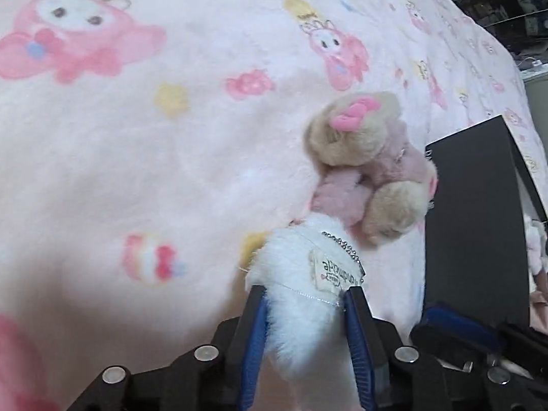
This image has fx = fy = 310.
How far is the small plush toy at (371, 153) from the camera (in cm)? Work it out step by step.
True size: about 10.0 cm
Opposite edges: (368, 93), (377, 244)
Apparent size = sqrt((377 - 368)^2 + (244 - 93)^2) = 151 px
Distance from the camera = focal length * true size / apparent size = 310 * 10.0 / 151 = 20.5 cm
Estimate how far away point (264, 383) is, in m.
0.144
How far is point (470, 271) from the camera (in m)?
0.248
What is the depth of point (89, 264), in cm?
10.1
